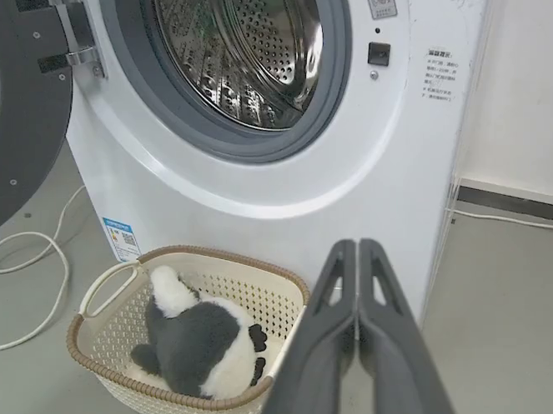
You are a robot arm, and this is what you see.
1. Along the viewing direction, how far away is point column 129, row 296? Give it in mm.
The depth of point column 129, row 296 is 671 millimetres.
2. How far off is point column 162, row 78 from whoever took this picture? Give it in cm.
Point column 162, row 78 lies at roughly 62.2 centimetres from the camera.
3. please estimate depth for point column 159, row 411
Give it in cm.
From the viewpoint of this photo, point column 159, row 411 is 53.9 centimetres away.
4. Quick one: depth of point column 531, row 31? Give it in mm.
The camera is separated from point column 531, row 31 by 743 millimetres.
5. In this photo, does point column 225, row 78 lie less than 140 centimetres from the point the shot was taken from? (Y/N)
Y.
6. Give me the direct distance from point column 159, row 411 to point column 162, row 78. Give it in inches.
The distance separating point column 159, row 411 and point column 162, row 78 is roughly 17.8 inches.
